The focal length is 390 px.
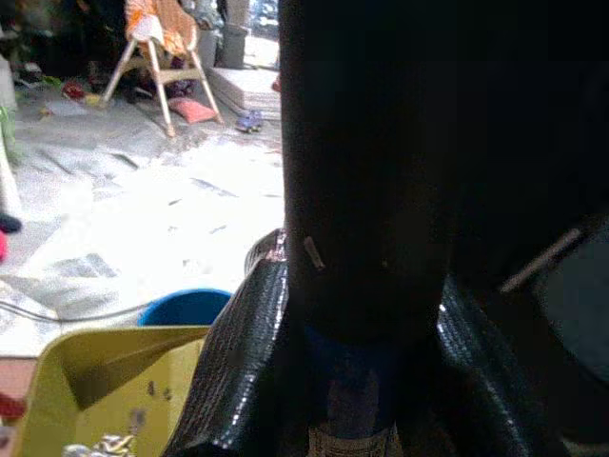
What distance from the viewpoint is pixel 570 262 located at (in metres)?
0.861

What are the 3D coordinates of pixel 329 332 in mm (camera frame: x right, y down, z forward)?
(4, 17, 60)

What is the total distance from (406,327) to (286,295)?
0.020m

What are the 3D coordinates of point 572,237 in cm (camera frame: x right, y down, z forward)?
(60.8, 3.1, 87.7)

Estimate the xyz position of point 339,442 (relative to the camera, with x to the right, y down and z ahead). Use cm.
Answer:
(0.7, 4.1, 7.2)

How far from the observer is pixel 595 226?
84.5cm

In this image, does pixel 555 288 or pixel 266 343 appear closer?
pixel 266 343

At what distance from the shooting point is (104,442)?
576mm

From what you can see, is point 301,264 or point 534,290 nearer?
point 301,264

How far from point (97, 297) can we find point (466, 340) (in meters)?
1.349

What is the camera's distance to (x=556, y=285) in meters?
0.864

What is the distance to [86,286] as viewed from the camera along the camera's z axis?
124.4cm

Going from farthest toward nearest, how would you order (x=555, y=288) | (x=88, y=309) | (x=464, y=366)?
(x=88, y=309) > (x=555, y=288) > (x=464, y=366)

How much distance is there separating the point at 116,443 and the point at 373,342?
66.3 cm

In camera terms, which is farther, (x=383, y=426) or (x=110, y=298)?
(x=110, y=298)

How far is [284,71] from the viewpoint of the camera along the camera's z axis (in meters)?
0.060

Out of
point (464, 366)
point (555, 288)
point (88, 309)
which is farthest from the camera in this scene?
point (88, 309)

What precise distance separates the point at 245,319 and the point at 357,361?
0.062 ft

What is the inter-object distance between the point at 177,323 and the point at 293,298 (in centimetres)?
96.0

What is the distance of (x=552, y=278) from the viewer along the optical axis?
88.1 centimetres

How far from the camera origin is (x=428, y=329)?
0.062 meters

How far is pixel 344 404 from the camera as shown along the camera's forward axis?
67 mm

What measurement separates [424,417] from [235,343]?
3.2cm
